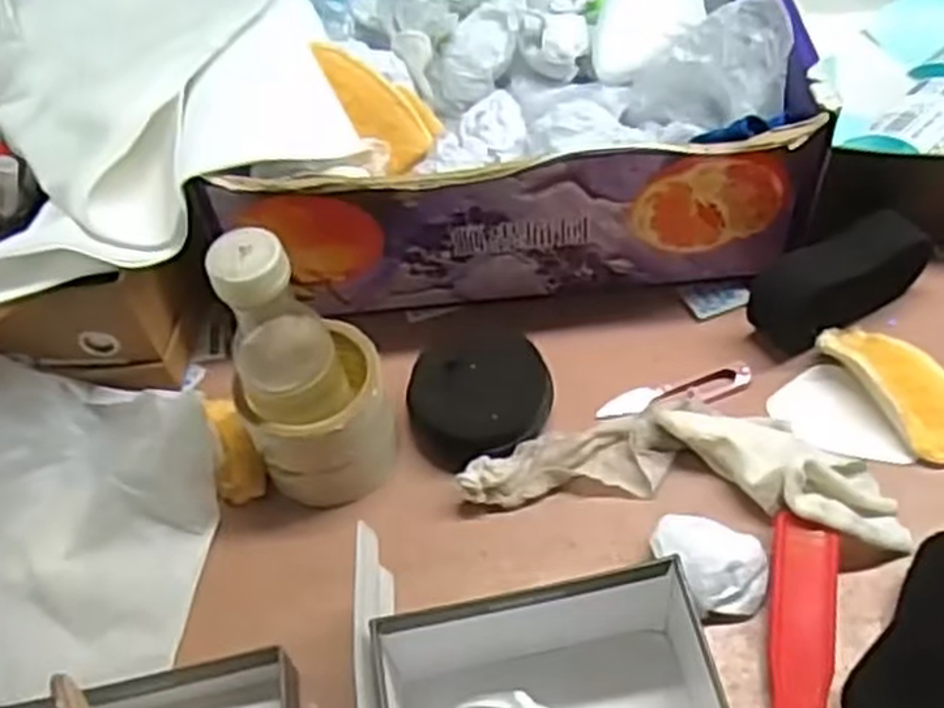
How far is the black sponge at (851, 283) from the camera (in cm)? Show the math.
Edges: (752, 326), (923, 231)
Real span: about 13.2 cm
Span in pixels = sqrt((923 - 752)^2 + (326 - 231)^2) = 196 px
Focal length: about 960 px
Depth = focal length * real span / span in pixels = 960 * 13.2 / 196 = 64.7 cm
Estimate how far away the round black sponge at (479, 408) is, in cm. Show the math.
Edges: (405, 399), (554, 399)
Real span: about 9.8 cm
Span in pixels = 554 - 405 = 149 px
Depth = focal length * real span / span in pixels = 960 * 9.8 / 149 = 63.1 cm
